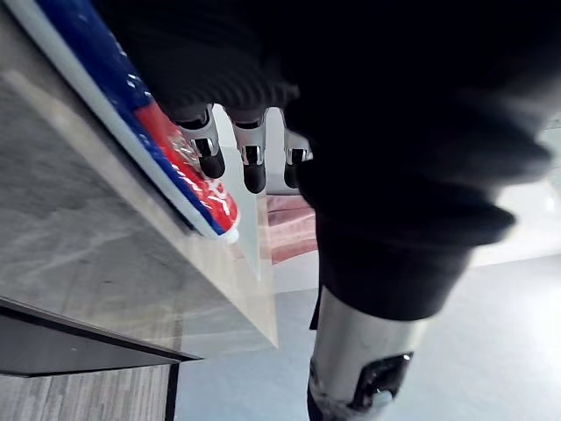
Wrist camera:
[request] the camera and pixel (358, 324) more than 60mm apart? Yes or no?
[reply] yes
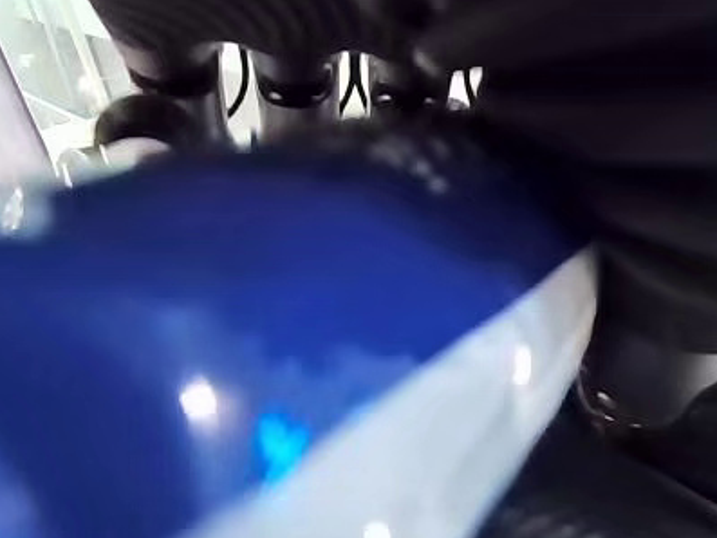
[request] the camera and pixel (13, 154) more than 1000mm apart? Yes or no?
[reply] no
